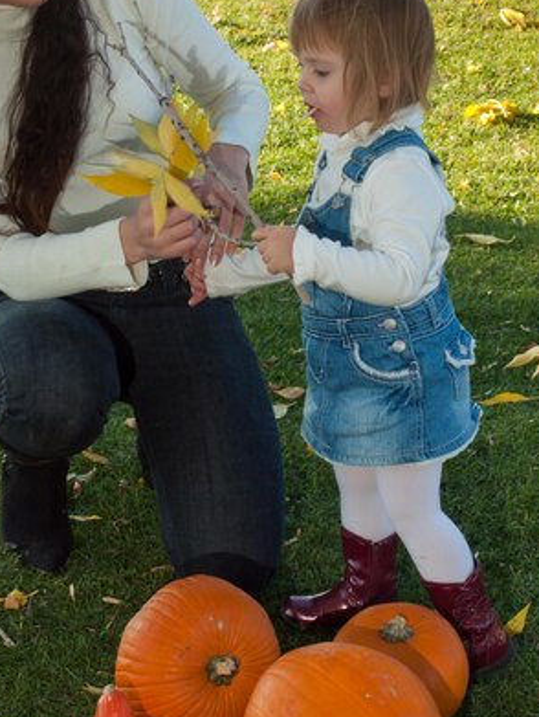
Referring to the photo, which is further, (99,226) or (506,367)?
(506,367)

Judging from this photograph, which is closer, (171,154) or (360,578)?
(171,154)

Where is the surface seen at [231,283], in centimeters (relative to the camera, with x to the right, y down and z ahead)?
(-8, -15, 318)

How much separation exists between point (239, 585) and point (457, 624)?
54cm

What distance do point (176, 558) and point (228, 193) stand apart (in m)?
0.93

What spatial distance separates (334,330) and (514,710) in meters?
0.85

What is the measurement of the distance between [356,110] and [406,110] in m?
0.10

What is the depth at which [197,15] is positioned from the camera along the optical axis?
148 inches

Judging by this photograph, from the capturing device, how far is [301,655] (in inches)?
114

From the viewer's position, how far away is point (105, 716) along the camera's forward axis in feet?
9.25

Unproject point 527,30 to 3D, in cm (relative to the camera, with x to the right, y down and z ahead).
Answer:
(135, -172, 810)

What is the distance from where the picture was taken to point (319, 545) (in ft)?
12.3

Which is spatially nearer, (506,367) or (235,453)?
(235,453)

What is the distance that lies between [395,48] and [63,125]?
88 centimetres

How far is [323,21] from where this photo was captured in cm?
285

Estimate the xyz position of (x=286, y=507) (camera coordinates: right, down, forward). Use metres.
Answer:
(0.04, 0.37, 3.92)

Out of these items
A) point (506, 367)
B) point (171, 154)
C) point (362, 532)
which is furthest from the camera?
point (506, 367)

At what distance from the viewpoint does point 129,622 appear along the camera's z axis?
322 cm

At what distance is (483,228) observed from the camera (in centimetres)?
556

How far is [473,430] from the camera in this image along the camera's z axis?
312cm

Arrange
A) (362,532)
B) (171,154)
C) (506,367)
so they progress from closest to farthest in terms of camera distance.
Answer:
(171,154) → (362,532) → (506,367)

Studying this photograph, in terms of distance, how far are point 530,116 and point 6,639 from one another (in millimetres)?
4100

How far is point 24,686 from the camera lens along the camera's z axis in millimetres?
3275
